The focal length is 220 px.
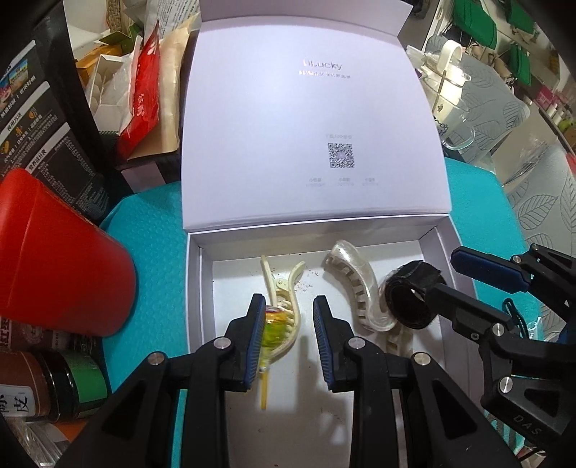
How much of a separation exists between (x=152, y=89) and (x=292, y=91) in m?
0.122

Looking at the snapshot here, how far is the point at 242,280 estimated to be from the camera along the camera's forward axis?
7.05 inches

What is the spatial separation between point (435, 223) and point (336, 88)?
145 millimetres

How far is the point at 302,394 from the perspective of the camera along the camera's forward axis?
5.76 inches

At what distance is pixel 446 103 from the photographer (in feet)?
0.701

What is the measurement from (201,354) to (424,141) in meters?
0.218

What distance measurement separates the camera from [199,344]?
12.4 cm

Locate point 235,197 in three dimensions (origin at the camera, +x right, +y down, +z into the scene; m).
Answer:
(-0.033, -0.030, 0.137)

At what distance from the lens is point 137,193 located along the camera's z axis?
19.6 cm

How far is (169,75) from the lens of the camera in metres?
0.133

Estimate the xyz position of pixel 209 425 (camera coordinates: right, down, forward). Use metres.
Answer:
(-0.020, 0.048, 0.041)

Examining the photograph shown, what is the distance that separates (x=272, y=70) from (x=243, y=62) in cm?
2.6

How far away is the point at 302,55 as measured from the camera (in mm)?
136

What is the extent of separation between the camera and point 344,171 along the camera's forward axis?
0.144m

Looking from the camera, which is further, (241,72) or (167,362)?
(241,72)

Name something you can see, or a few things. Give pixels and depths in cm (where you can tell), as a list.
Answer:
- stick [272, 331]: 14.6 cm
- teal mat [151, 230]: 18.9 cm
- red canister [61, 266]
- white box [202, 295]: 14.5 cm

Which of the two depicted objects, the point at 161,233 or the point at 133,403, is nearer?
the point at 133,403

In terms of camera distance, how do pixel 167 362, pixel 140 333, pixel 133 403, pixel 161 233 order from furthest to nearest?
pixel 161 233 > pixel 140 333 > pixel 167 362 > pixel 133 403
